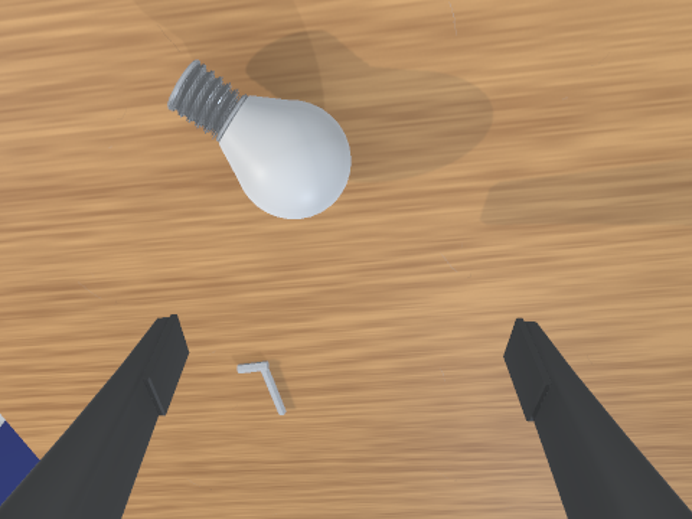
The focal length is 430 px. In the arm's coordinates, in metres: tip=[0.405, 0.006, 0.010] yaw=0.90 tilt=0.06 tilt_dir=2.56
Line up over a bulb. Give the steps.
Bulb: at (268, 143)
Spot straight below the gripper: (347, 228)
Offset right in the image ≈ -0.021 m
Offset up in the image ≈ 0.044 m
Image right, in the arm's axes = (cos(yaw), sin(yaw)) = (cos(0.90), sin(0.90)) = (0.622, 0.783)
Image up, in the arm's axes = (-sin(yaw), cos(yaw)) = (-0.783, 0.622)
Move = offset right · image right + offset up · image up = -0.021 · (0.622, 0.783) + 0.044 · (-0.783, 0.622) = (-0.048, 0.011) m
New position = tip + move = (0.405, 0.006) + (-0.048, 0.011) = (0.357, 0.017) m
Distance to move = √((-0.048)² + 0.011²) = 0.049 m
Already lined up (within 0.02 m)? 0.049 ≥ 0.02, so no
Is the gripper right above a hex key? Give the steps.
Hex key: at (267, 379)
Spot straight below the gripper: (347, 228)
Offset right in the image ≈ -0.039 m
Offset up in the image ≈ -0.084 m
Image right, in the arm's axes = (cos(yaw), sin(yaw)) = (cos(0.90), sin(0.90)) = (0.622, 0.783)
Image up, in the arm's axes = (-sin(yaw), cos(yaw)) = (-0.783, 0.622)
Move = offset right · image right + offset up · image up = -0.039 · (0.622, 0.783) + (-0.084) · (-0.783, 0.622) = (0.042, -0.083) m
New position = tip + move = (0.405, 0.006) + (0.042, -0.083) = (0.447, -0.077) m
Distance to move = √(0.042² + (-0.083)²) = 0.093 m
Lined up (within 0.02 m)? 0.093 ≥ 0.02, so no
